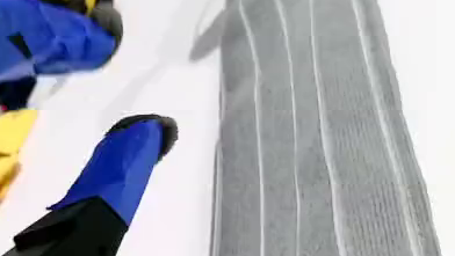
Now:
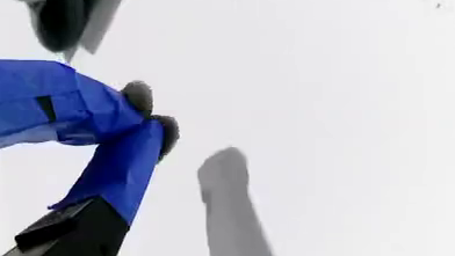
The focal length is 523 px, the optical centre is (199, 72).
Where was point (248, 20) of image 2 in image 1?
out of view
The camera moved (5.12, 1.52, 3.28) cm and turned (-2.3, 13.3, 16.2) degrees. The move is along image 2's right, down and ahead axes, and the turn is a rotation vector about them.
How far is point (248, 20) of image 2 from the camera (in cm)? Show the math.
In image 1: out of view, so can't triangulate
Depth by eye ≈ 15.9 cm
